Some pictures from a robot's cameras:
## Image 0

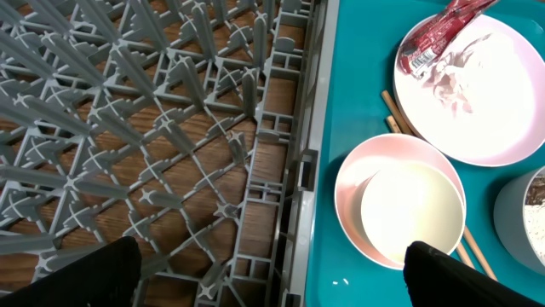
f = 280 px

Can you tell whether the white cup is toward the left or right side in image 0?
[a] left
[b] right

b

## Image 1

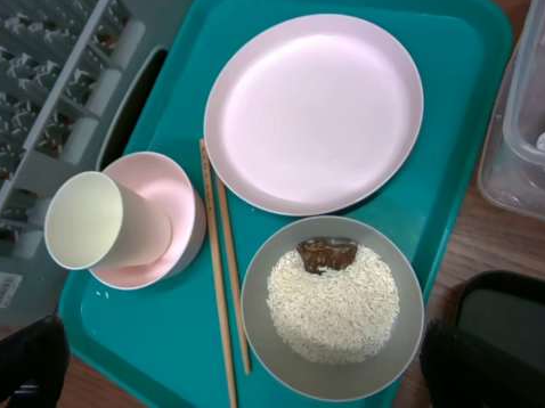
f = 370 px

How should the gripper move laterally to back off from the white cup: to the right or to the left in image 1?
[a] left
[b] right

b

